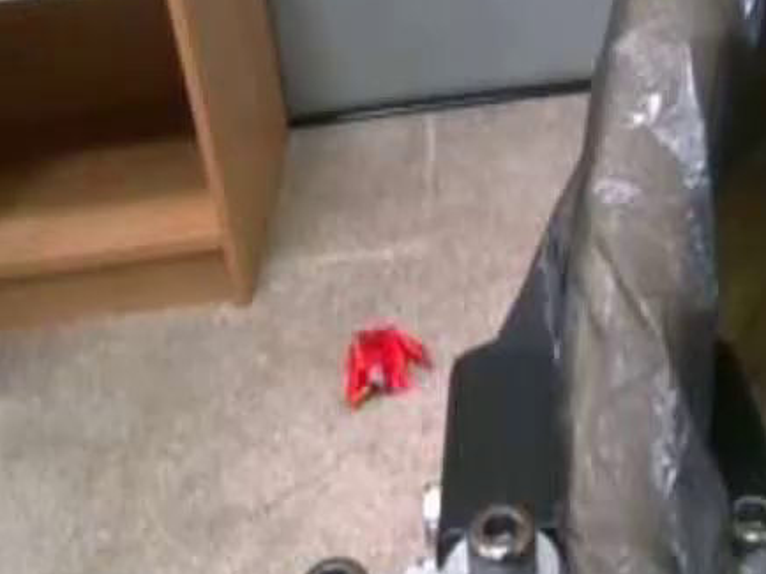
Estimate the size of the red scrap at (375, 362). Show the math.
Physical span ≈ 8.1 cm
Edge pixels: (344, 374), (422, 346)
Apparent span = √((422 − 344)² + (374 − 346)²) = 83 px
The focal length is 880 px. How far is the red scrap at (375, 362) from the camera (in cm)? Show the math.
Depth = focal length × physical span ÷ apparent span = 880 × 8.1 ÷ 83 = 85.9 cm
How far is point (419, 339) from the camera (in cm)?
90.3
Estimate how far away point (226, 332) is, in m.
0.938
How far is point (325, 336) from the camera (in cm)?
91.9
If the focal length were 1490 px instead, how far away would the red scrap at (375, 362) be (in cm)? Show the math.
Depth = focal length × physical span ÷ apparent span = 1490 × 8.1 ÷ 83 = 145.4 cm
